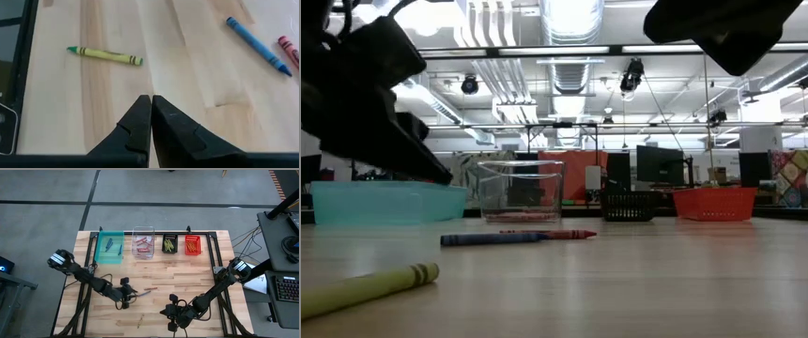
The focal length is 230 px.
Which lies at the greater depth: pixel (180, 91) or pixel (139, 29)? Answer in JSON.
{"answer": "pixel (139, 29)"}
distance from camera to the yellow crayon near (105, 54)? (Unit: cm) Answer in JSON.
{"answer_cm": 25.9}
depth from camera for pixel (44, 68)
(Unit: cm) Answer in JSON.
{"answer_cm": 25.6}
